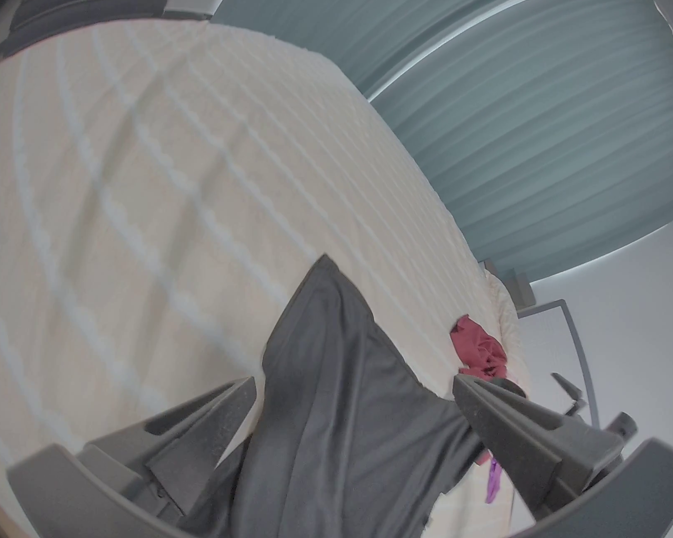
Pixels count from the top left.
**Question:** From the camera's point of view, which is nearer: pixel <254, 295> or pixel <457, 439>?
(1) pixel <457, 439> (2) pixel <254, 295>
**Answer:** 2

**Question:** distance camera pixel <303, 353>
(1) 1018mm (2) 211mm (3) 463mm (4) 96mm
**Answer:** 2

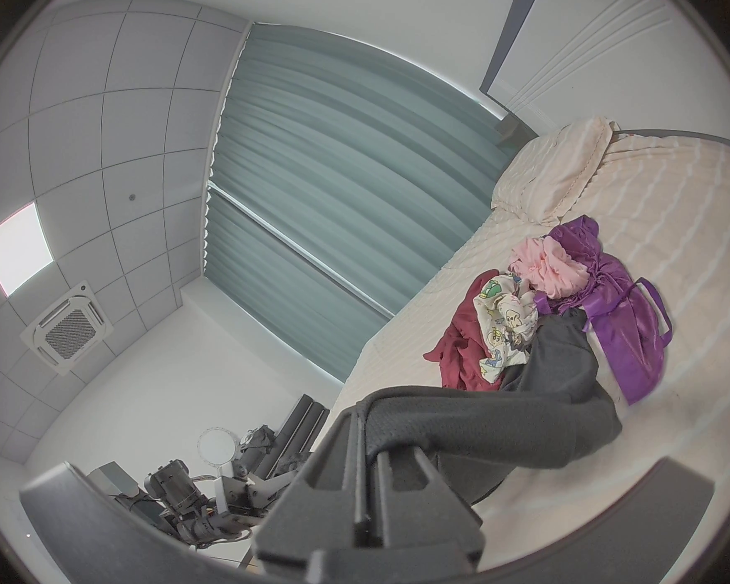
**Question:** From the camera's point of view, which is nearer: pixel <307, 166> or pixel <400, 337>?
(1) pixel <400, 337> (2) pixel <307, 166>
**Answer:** 1

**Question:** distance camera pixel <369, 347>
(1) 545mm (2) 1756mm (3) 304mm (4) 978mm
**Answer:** 2

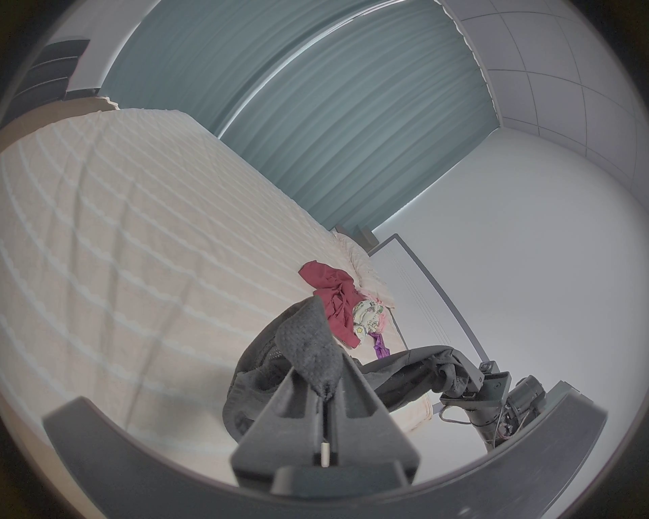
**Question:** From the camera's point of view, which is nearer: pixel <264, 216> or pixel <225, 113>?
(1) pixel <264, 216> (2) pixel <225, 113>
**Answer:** 1

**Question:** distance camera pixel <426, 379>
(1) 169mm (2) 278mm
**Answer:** 1

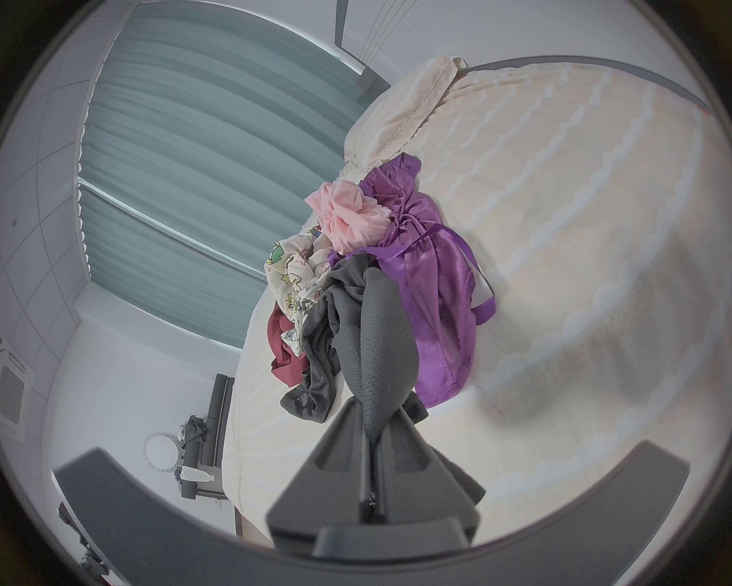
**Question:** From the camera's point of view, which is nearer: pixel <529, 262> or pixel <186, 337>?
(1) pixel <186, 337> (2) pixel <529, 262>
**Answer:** 2

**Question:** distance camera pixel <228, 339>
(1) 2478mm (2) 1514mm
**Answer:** 1

